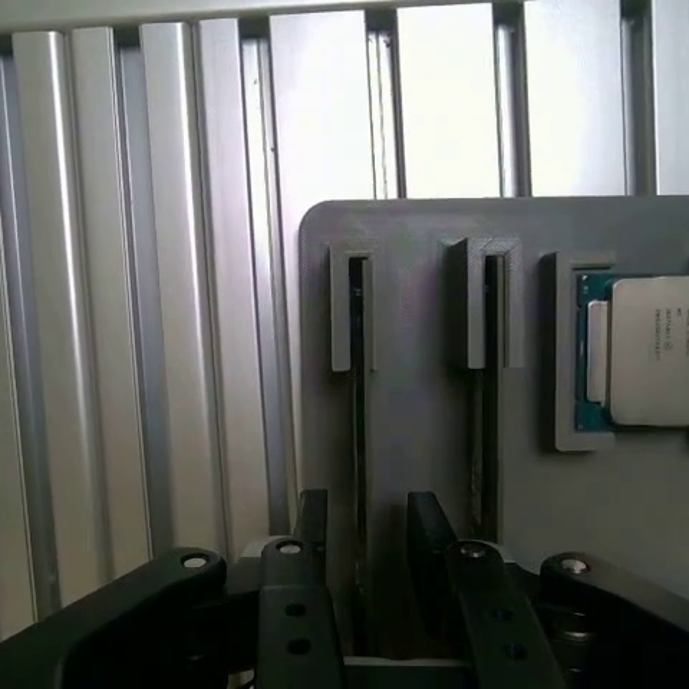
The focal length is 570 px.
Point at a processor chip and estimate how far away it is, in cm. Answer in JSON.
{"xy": [676, 323], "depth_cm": 15.8}
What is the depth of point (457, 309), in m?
0.165
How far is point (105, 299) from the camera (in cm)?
18.4
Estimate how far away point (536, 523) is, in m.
0.176
